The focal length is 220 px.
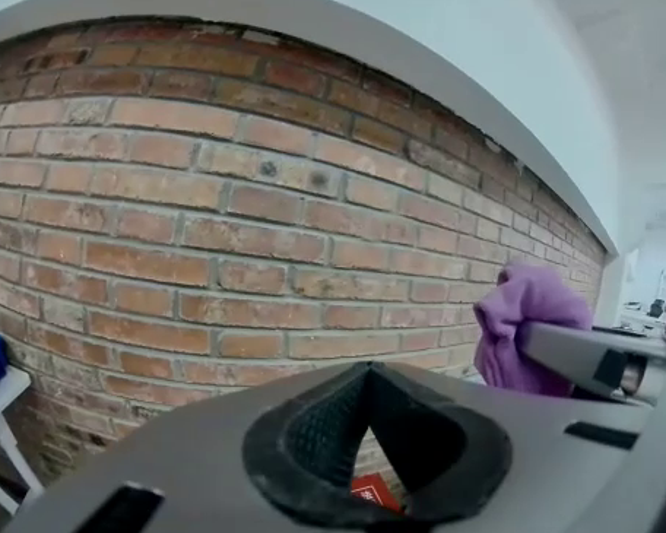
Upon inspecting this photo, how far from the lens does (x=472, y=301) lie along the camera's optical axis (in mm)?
506

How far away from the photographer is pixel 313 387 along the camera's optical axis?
8.2cm

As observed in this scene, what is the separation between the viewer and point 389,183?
391 mm

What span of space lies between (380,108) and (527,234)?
24.64 inches

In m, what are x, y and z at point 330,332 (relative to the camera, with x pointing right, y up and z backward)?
(-0.006, -0.122, -0.401)

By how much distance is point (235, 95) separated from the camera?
0.292 m

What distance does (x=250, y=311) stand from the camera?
0.354 metres

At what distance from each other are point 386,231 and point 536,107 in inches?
19.13

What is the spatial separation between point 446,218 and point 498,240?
225 mm

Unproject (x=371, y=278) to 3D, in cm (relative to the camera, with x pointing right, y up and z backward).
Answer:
(7.2, -2.2, -40.9)

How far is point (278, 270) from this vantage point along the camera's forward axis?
0.358 m

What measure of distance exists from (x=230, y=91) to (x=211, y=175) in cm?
14.4

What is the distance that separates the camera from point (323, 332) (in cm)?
39.7

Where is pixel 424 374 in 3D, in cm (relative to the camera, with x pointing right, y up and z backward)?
(4.1, -5.0, -9.0)

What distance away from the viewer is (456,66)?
0.243 meters

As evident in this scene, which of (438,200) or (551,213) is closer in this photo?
(438,200)

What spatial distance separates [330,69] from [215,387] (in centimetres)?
60.7

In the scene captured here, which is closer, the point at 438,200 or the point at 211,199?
the point at 211,199

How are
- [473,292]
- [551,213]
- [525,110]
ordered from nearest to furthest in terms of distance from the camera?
[525,110]
[473,292]
[551,213]

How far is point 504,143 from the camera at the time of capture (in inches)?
15.86

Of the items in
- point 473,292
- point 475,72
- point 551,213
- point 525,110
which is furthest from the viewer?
point 551,213

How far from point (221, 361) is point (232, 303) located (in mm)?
108

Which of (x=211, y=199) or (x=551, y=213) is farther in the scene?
(x=551, y=213)
